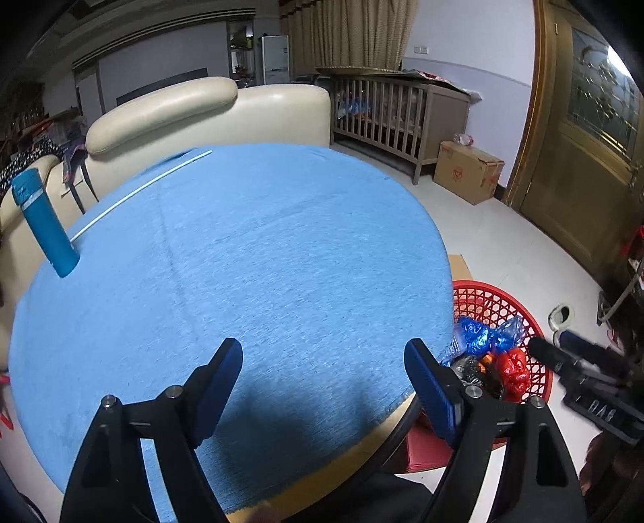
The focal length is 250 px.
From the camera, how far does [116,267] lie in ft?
0.943

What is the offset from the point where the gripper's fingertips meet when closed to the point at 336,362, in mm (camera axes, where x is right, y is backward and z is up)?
(13, -73, -39)

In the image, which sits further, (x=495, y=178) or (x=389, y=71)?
(x=495, y=178)

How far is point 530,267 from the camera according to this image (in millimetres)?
1159

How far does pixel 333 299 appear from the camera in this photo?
250mm

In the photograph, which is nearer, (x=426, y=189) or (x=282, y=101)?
(x=282, y=101)

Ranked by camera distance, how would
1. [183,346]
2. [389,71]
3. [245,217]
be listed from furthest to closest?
[389,71], [245,217], [183,346]

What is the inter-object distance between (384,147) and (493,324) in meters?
1.984

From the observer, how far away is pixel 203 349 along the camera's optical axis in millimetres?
208

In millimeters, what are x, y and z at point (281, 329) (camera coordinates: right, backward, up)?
(-38, -226, -50)

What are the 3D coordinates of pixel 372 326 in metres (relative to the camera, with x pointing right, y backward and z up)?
(0.048, -0.228, -0.047)

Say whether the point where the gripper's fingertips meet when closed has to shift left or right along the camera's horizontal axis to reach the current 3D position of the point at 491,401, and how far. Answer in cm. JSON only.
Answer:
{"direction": "right", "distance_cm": 5.6}

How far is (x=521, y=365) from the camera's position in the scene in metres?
0.238

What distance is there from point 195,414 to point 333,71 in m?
2.548

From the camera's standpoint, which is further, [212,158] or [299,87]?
[299,87]

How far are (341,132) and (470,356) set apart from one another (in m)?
2.556

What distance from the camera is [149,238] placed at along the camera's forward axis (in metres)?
0.334

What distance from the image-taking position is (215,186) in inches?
17.80

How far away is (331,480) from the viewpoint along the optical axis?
13.3 cm

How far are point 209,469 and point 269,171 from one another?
1.684ft

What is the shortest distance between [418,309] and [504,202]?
2.227m

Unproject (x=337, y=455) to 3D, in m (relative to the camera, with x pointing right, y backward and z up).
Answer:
(0.011, -0.148, -0.132)

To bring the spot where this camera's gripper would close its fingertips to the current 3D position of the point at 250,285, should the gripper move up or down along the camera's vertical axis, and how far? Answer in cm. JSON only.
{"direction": "up", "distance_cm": 2.4}

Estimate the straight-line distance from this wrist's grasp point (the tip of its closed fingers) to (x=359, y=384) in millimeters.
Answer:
85

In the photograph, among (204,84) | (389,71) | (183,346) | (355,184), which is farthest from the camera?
(389,71)

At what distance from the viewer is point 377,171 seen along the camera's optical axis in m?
0.483

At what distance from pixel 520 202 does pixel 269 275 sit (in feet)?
7.576
